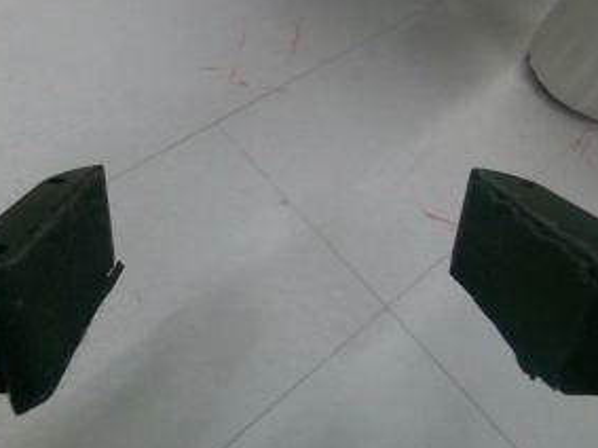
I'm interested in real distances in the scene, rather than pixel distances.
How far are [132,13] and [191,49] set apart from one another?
3.4 cm

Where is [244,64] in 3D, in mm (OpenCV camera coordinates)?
(-23, -67, 193)

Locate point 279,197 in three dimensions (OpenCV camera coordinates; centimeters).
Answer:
(-0.7, -0.9, 16.4)

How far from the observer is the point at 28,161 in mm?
153

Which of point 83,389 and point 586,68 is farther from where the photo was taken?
point 586,68

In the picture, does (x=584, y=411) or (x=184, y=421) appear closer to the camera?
(x=184, y=421)

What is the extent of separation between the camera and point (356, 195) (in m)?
0.170

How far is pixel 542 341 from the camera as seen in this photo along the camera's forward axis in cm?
8.2

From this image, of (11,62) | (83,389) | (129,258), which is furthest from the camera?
(11,62)

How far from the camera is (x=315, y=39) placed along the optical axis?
0.207 metres

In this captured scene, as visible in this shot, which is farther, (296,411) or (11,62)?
(11,62)

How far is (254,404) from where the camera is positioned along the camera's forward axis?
129 mm

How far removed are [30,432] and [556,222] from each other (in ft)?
0.429

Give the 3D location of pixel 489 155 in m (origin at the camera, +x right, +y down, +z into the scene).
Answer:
(0.075, -0.027, 0.192)

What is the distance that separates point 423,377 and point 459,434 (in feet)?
0.059

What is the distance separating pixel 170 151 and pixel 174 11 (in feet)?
0.253

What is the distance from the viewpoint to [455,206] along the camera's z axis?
0.176m

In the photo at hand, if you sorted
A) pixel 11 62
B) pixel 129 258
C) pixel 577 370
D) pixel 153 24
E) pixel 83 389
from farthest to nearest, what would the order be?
pixel 153 24, pixel 11 62, pixel 129 258, pixel 83 389, pixel 577 370

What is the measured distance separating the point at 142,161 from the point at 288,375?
0.294 ft

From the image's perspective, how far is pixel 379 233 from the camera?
0.165 m

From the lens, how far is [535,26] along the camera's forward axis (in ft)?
0.771

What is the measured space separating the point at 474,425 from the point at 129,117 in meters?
0.156

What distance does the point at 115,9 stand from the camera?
0.196m
